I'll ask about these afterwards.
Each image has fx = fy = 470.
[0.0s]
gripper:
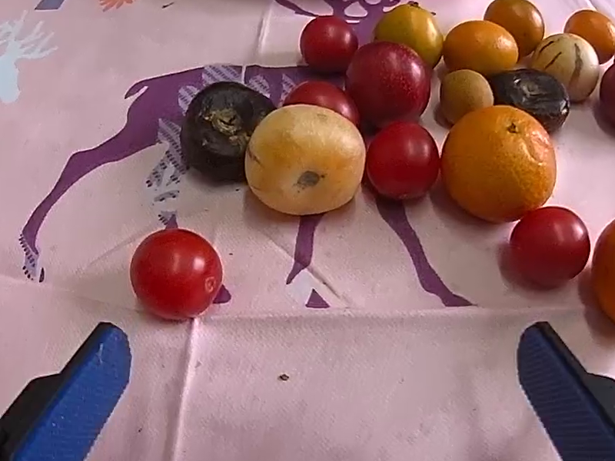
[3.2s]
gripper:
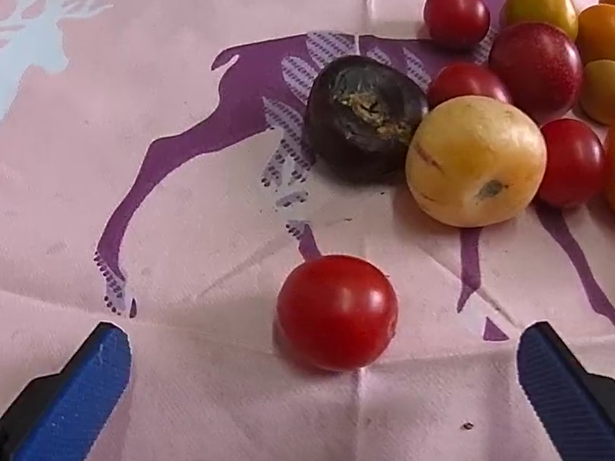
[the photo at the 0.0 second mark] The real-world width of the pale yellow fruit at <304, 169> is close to 41 millimetres.
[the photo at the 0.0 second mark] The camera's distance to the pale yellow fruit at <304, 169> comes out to 161 millimetres.
